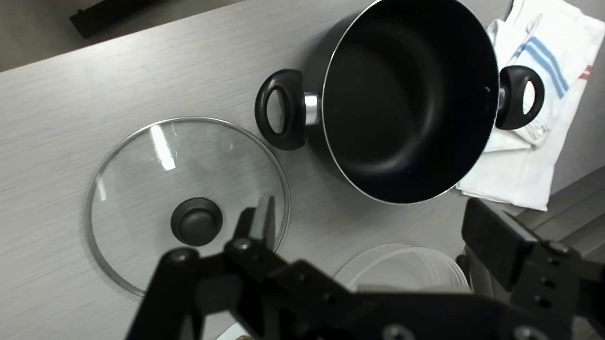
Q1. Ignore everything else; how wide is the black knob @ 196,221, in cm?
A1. 5.9

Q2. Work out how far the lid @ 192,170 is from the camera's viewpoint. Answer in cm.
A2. 42.8

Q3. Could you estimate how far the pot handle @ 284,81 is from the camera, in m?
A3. 0.341

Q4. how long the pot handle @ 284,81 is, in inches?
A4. 3.0

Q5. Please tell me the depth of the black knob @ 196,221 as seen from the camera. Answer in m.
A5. 0.415

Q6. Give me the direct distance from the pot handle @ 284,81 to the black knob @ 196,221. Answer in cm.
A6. 19.9

